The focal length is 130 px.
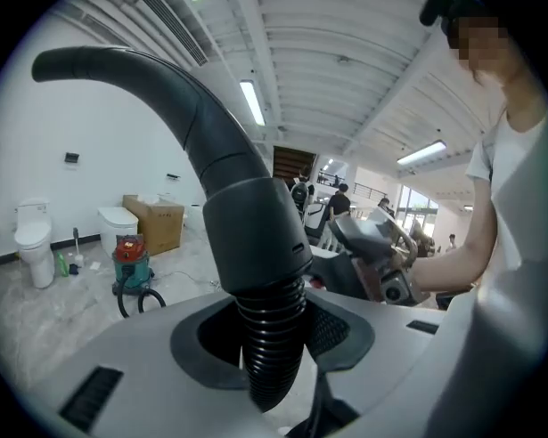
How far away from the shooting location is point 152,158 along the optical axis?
1.63 metres

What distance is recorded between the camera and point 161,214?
1.34m

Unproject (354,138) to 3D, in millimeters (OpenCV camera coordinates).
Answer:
(1663, -1675, 2346)

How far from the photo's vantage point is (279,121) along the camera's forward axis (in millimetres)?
2488

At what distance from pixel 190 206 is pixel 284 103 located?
2.78 meters

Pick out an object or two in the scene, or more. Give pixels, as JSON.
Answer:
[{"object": "ribbed hose", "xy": [270, 350]}]

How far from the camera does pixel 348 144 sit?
8.914 feet

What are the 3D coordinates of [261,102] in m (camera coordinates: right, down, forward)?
(-0.222, -2.241, 2.133)

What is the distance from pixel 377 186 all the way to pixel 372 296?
4.43 m

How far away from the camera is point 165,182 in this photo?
6.660 ft

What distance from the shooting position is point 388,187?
10.680 ft

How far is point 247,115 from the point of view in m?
2.68

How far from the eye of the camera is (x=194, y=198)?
297.0 centimetres

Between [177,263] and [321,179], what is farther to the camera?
[321,179]

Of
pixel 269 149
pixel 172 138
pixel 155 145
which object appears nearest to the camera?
pixel 155 145

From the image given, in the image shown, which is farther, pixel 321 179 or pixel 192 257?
pixel 321 179

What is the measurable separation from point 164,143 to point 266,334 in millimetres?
2865

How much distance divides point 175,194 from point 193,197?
573mm
